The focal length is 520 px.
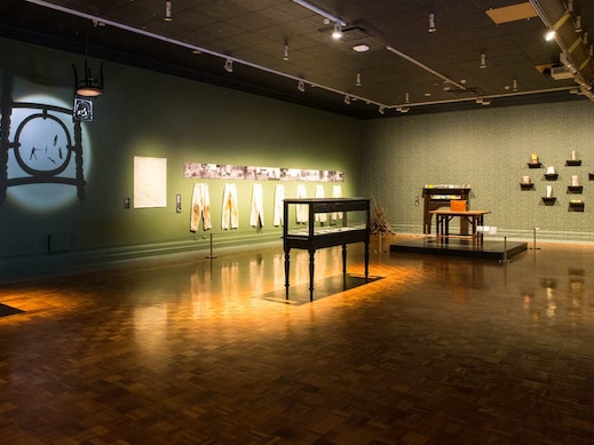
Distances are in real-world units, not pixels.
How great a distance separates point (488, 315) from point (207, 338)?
10.5 ft

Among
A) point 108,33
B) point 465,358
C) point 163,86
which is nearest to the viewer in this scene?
point 465,358

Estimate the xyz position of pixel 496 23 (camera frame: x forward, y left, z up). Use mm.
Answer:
(7757, -2954, 2976)

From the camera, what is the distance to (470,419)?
131 inches

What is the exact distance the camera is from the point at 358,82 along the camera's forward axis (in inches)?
475

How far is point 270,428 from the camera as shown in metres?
3.16

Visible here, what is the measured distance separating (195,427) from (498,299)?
16.5 ft

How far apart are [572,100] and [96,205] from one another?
12636 mm

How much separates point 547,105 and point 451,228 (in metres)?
4.32

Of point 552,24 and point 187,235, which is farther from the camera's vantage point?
point 187,235

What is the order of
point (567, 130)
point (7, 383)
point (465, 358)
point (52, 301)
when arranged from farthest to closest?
point (567, 130)
point (52, 301)
point (465, 358)
point (7, 383)

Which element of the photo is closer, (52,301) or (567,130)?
(52,301)

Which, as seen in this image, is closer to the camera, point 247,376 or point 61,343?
point 247,376

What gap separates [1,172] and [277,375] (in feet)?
20.7

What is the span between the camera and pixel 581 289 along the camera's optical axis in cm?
770

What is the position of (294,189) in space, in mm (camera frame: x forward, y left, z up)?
(14584, 87, 948)

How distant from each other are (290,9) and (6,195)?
5.29 meters

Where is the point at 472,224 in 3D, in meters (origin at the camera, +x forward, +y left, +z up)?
(13.23, -4.34, -0.04)

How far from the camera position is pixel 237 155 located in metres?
12.5

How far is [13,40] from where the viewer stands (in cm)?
804

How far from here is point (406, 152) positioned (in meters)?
17.4

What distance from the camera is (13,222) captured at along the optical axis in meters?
8.17

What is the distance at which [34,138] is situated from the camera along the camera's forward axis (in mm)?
8393
